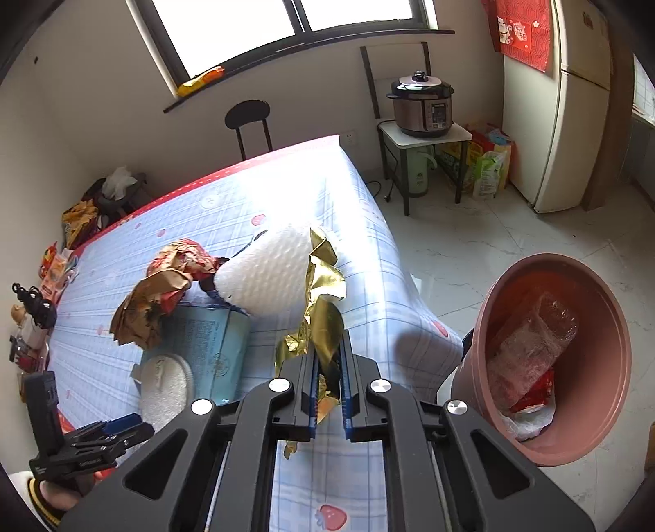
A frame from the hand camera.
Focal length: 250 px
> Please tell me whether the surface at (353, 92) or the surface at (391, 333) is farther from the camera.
The surface at (353, 92)
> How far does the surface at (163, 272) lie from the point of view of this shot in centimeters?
21.3 cm
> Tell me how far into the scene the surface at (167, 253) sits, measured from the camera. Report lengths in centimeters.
24.7 cm
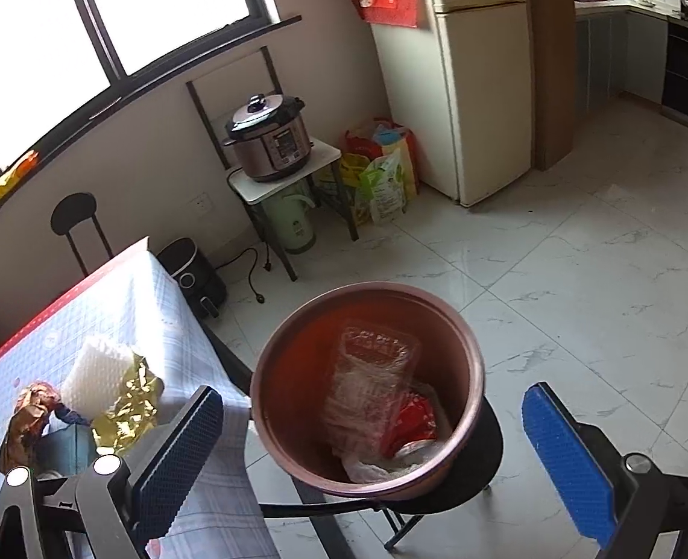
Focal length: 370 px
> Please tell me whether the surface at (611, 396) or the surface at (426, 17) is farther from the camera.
The surface at (426, 17)
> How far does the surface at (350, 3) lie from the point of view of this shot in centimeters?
132.9 cm
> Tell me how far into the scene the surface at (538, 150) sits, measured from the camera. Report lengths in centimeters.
156.4 cm
